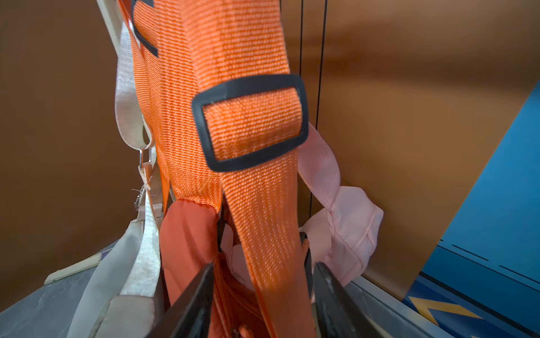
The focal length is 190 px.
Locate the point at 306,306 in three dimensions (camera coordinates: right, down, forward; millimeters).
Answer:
(26, 81, 117)

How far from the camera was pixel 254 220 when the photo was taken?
3.21 inches

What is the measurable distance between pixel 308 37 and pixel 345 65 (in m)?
0.067

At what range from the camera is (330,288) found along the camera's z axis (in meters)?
0.072

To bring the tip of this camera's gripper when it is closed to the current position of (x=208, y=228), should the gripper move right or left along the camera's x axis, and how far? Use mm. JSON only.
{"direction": "left", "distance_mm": 42}

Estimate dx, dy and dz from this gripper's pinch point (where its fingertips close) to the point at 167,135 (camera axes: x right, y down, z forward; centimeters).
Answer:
(-5.7, -6.7, 1.6)

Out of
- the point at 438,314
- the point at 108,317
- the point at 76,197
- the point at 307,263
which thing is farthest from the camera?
the point at 76,197

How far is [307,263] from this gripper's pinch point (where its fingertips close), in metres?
0.052

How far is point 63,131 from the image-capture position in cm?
40.1

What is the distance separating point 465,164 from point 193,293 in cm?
29.9

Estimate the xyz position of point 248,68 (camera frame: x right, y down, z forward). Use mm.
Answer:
(-6, -33, 70)

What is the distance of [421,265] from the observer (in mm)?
304

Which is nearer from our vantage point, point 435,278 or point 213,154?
point 213,154

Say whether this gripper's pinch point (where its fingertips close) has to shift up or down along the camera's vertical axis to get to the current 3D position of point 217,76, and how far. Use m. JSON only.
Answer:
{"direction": "up", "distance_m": 0.080}

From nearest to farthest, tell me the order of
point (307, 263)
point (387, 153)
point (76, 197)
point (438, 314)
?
point (307, 263) → point (387, 153) → point (438, 314) → point (76, 197)

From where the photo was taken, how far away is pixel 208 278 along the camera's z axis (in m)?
0.080

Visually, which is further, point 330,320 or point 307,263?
point 307,263

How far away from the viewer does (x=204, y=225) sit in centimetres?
14.0

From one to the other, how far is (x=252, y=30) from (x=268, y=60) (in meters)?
0.011

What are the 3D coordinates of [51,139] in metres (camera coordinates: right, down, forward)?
(-0.442, -0.049, 0.391)

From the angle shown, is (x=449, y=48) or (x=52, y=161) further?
(x=52, y=161)

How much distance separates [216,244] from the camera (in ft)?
0.487

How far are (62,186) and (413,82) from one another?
2.211ft

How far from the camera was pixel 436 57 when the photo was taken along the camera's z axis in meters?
0.196

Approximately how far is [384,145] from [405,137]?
0.025 meters

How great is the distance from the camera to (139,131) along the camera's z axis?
0.193 metres

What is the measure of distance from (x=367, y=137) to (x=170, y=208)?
0.267 meters
